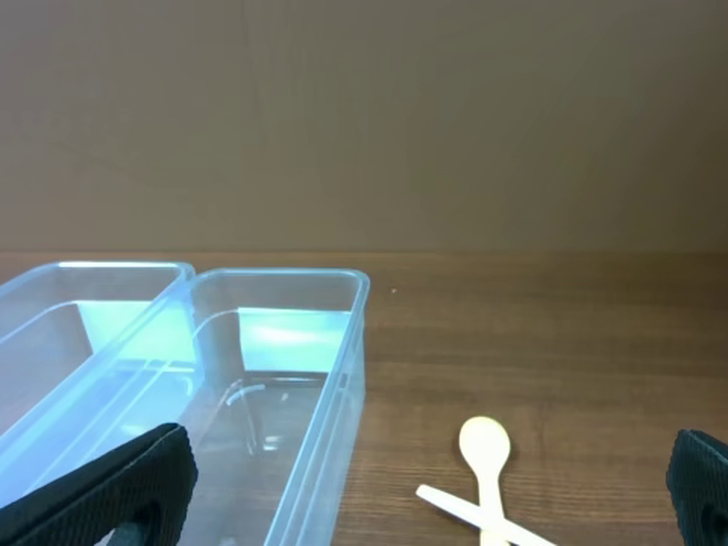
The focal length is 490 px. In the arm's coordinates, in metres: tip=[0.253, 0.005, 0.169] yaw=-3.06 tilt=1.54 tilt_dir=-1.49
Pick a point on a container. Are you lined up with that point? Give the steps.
Container: at (234, 364)
Going straight down, the gripper lands: below the image
Error right in the image ≈ -0.164 m
Error up in the image ≈ 0.253 m
Image right, in the arm's axes = (cos(yaw), sin(yaw)) = (cos(-3.06), sin(-3.06)) = (-0.997, -0.082)
Image up, in the arm's axes = (-sin(yaw), cos(yaw)) = (0.082, -0.997)
Move = error right × image right + error up × image up = -0.164 × (-0.997, -0.082) + 0.253 × (0.082, -0.997) = (0.184, -0.239) m
Target = tip + move = (0.253, 0.005) + (0.184, -0.239) = (0.437, -0.234) m
Length of the move = √(0.184² + (-0.239)²) = 0.302 m
Lined up (within 0.02 m)? 0.302 ≥ 0.02, so no
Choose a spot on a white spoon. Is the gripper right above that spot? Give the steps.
White spoon: at (484, 440)
Going straight down, the gripper lands: below the image
Error right in the image ≈ 0.033 m
Error up in the image ≈ 0.184 m
Image right, in the arm's axes = (cos(yaw), sin(yaw)) = (cos(-3.06), sin(-3.06)) = (-0.997, -0.082)
Image up, in the arm's axes = (-sin(yaw), cos(yaw)) = (0.082, -0.997)
Move = error right × image right + error up × image up = 0.033 × (-0.997, -0.082) + 0.184 × (0.082, -0.997) = (-0.018, -0.186) m
Target = tip + move = (0.253, 0.005) + (-0.018, -0.186) = (0.235, -0.181) m
Length of the move = √((-0.018)² + (-0.186)²) = 0.187 m
Lined up (within 0.02 m)? 0.187 ≥ 0.02, so no
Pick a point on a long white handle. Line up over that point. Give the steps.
Long white handle: at (470, 513)
Going straight down, the gripper lands: below the image
Error right in the image ≈ 0.020 m
Error up in the image ≈ 0.120 m
Image right, in the arm's axes = (cos(yaw), sin(yaw)) = (cos(-3.06), sin(-3.06)) = (-0.997, -0.082)
Image up, in the arm's axes = (-sin(yaw), cos(yaw)) = (0.082, -0.997)
Move = error right × image right + error up × image up = 0.020 × (-0.997, -0.082) + 0.120 × (0.082, -0.997) = (-0.010, -0.121) m
Target = tip + move = (0.253, 0.005) + (-0.010, -0.121) = (0.243, -0.116) m
Length of the move = √((-0.010)² + (-0.121)²) = 0.121 m
Lined up before moving (within 0.02 m)? 0.121 ≥ 0.02, so no
